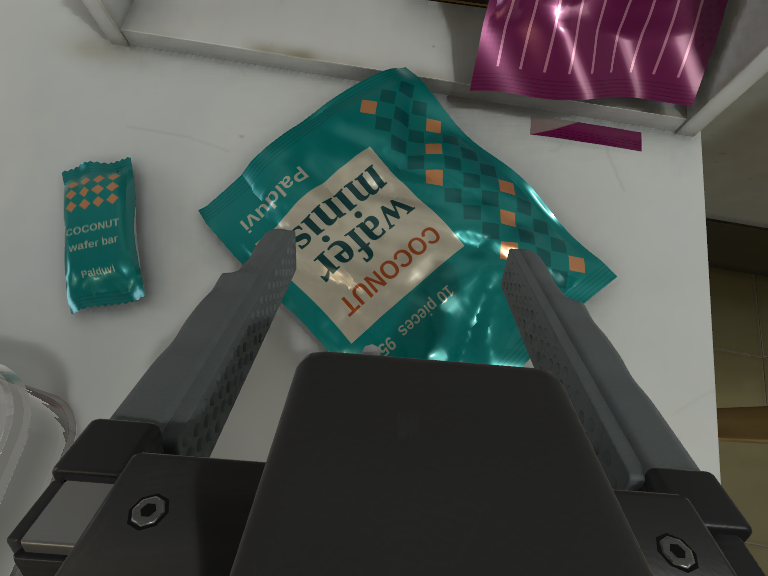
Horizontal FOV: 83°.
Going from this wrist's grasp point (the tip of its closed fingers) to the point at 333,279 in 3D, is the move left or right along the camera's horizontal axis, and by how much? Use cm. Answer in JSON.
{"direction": "left", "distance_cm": 3.3}

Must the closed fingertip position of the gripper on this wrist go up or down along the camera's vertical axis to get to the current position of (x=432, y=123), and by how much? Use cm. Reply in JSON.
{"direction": "up", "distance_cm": 8.8}

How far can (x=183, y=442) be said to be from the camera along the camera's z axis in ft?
0.26

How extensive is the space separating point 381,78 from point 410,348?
0.17 m

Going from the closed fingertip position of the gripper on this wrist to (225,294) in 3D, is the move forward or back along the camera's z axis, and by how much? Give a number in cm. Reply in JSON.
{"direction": "back", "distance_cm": 4.9}

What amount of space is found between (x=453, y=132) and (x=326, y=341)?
5.77 inches

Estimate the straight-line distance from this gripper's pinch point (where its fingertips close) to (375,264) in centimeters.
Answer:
5.9

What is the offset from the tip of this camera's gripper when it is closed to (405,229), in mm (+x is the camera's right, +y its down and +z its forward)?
(5, -20, 63)

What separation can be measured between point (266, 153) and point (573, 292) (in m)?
0.19

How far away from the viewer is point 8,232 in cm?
25.3

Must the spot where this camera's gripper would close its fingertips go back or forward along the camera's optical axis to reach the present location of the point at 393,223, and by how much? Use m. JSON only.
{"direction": "forward", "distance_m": 0.065}

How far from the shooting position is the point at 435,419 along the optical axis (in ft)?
0.14

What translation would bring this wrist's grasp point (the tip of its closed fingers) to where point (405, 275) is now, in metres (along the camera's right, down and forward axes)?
(0.005, 0.005, 0.055)

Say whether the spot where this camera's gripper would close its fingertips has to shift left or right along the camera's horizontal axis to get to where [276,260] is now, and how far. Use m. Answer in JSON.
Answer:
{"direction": "left", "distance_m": 0.041}

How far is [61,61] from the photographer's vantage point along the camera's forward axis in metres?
0.29

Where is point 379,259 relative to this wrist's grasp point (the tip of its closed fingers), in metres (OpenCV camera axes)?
(-0.009, -0.004, 0.058)

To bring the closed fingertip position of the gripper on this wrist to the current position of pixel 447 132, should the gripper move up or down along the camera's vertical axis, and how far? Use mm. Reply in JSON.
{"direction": "up", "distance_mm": 82}

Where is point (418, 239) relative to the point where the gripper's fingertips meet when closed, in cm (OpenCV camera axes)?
(1.2, -1.4, 5.9)

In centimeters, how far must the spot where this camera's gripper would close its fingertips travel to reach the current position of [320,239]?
7.3

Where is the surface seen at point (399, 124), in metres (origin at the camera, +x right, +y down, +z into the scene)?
(0.009, -0.096, 0.254)
